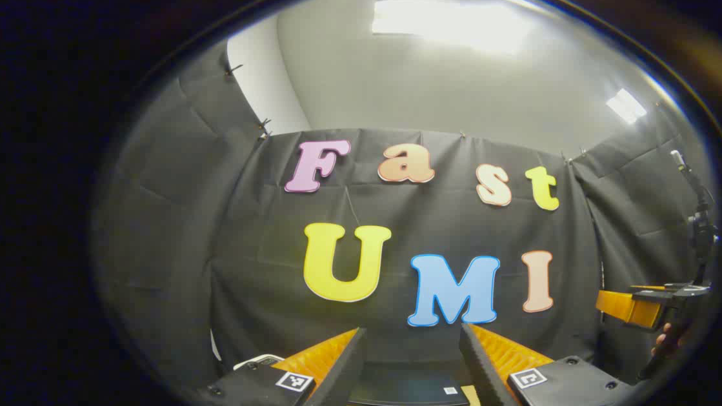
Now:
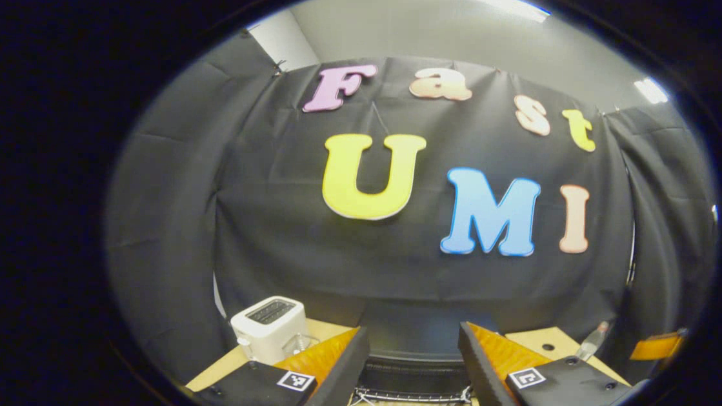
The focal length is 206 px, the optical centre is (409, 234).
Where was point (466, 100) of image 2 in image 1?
[428, 181]
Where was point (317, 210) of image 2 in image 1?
[301, 289]
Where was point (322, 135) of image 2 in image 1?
[302, 220]
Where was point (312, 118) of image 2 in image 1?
[293, 199]
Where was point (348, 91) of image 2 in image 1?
[324, 172]
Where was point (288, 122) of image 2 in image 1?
[272, 200]
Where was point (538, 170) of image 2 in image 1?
[498, 242]
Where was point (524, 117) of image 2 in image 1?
[485, 190]
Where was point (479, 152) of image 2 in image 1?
[441, 234]
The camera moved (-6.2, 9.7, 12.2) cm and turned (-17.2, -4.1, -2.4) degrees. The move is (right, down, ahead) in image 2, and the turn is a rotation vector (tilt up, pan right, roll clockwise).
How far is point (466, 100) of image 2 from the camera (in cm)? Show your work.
Match in image 1: (428, 181)
Lens distortion: too large to triangulate
Depth ≈ 63.3 cm
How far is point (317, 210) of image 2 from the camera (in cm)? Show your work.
Match in image 1: (301, 289)
Lens distortion: too large to triangulate
Depth ≈ 64.5 cm
